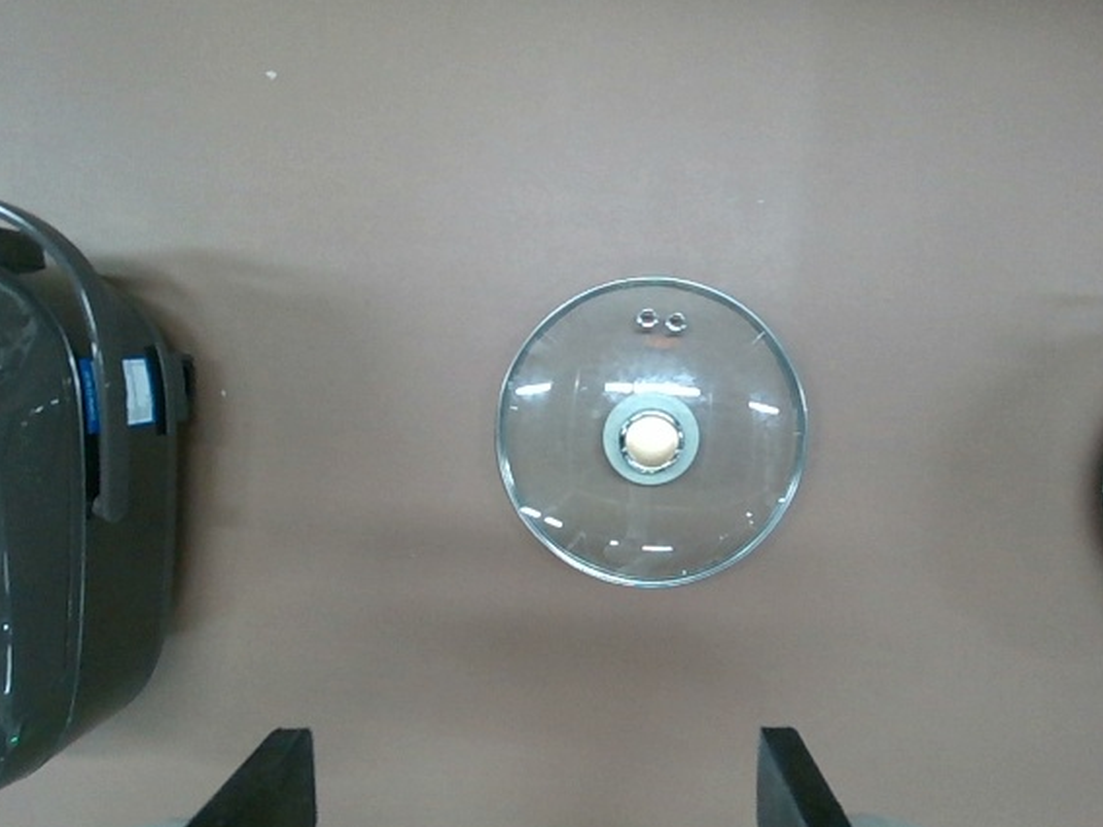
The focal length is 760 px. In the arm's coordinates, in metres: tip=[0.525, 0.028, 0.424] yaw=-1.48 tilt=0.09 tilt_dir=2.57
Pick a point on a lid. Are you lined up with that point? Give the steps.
Lid: at (650, 413)
Where the gripper would land: (603, 452)
Gap right in the picture ≈ 0.035 m
Gap up in the picture ≈ 0.035 m
Picture right, in the arm's axes = (cos(yaw), sin(yaw)) = (cos(-1.48), sin(-1.48)) = (0.091, -0.996)
Picture up, in the arm's axes = (-sin(yaw), cos(yaw)) = (0.996, 0.091)
Move = gap right × picture right + gap up × picture up = 0.035 × (0.091, -0.996) + 0.035 × (0.996, 0.091) = (0.038, -0.032) m
Target = tip + move = (0.525, 0.028) + (0.038, -0.032) = (0.563, -0.004) m
Distance to move = √(0.038² + (-0.032)²) = 0.050 m
Lined up (within 0.02 m)? 0.050 ≥ 0.02, so no
